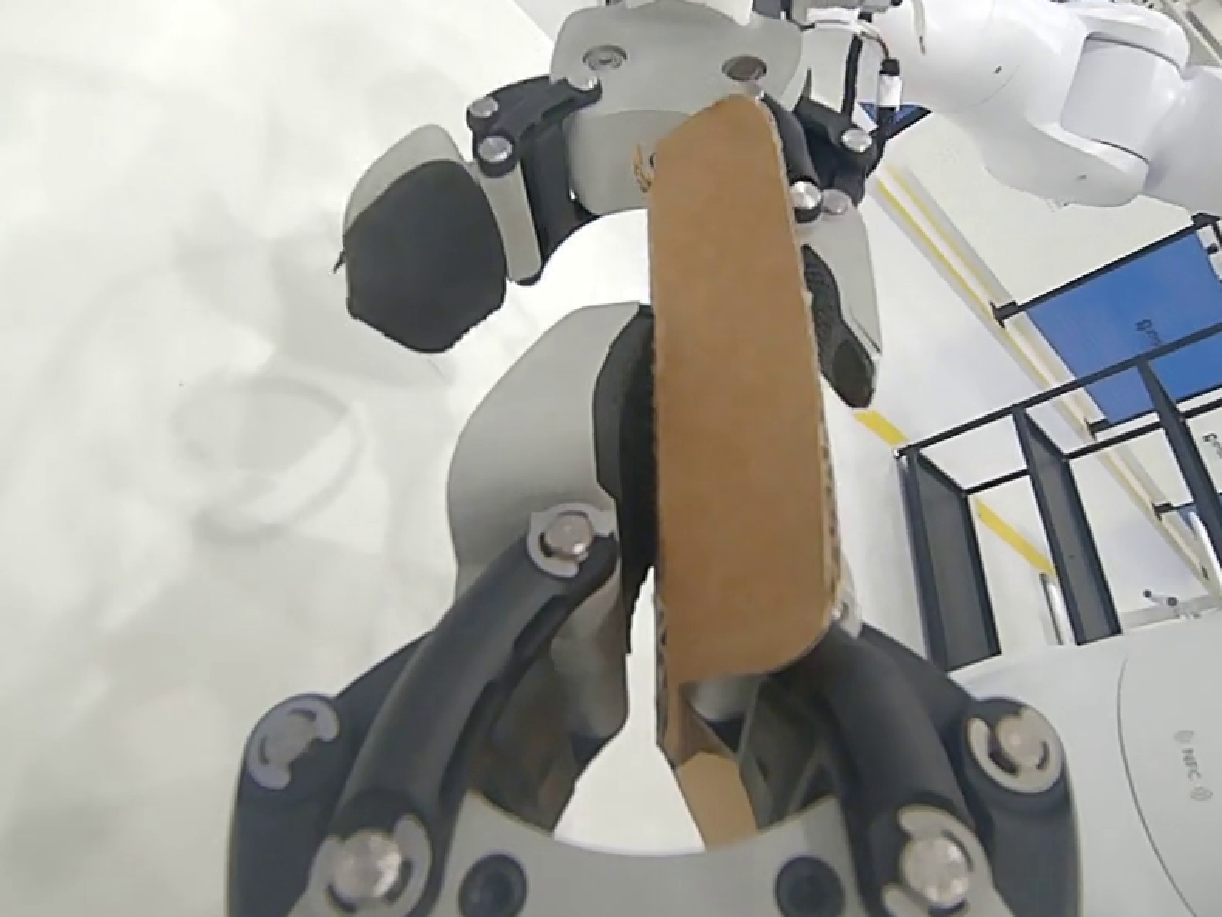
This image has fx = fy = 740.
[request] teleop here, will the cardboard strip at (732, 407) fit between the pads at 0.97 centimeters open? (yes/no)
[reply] no
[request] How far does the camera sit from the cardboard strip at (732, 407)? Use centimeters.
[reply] 9.8
